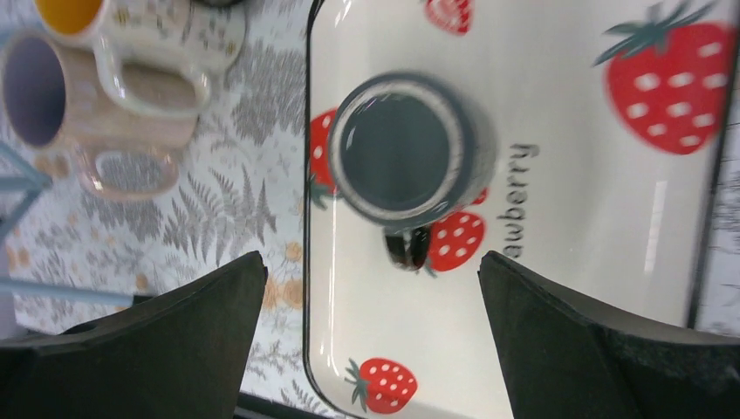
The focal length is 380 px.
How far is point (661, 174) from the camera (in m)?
0.222
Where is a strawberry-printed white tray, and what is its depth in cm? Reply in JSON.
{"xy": [597, 89], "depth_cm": 23.0}
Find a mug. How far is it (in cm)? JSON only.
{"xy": [178, 35], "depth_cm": 27.6}
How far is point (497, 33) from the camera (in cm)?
24.9
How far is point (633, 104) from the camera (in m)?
0.223
